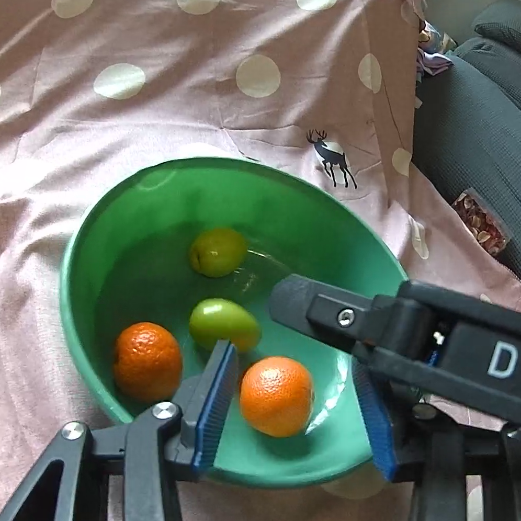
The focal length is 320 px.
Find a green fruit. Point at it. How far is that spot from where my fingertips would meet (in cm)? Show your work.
Where the fingertips would meet: at (298, 353), depth ≈ 13.1 cm
Green fruit: at (217, 318), depth ≈ 17.2 cm
Ahead = object depth − fingertip depth = 17.2 − 13.1 = 4.1 cm
Right of the fingertips ≈ -4.4 cm
Down from the fingertips ≈ -0.8 cm
Distance = √(ahead² + right² + down²) = √(4.1² + (-4.4)² + (-0.8)²) = 6.1 cm
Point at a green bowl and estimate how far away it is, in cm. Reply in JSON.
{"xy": [127, 270], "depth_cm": 18.7}
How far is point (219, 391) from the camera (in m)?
0.088
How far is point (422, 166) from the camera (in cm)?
57.3
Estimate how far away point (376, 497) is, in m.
0.171
